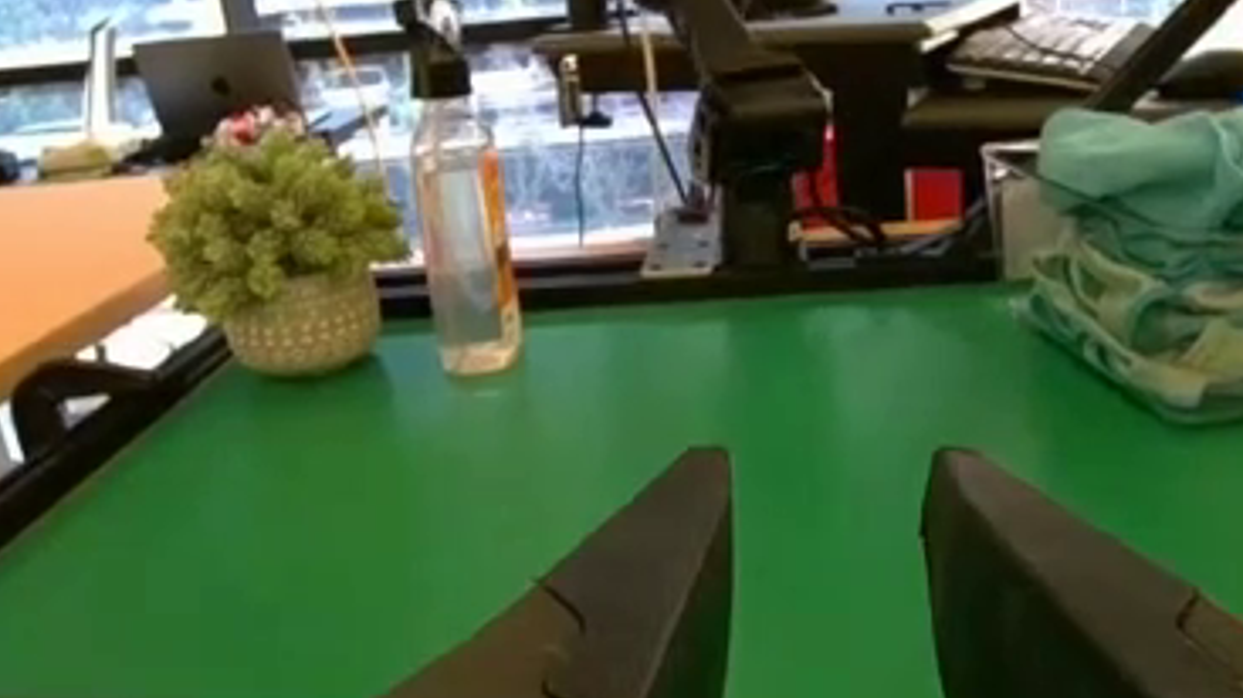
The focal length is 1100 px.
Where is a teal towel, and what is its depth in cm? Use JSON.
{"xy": [1204, 171], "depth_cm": 49.6}
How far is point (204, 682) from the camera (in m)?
0.40
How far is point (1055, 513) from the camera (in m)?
0.09
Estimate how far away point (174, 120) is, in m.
2.31
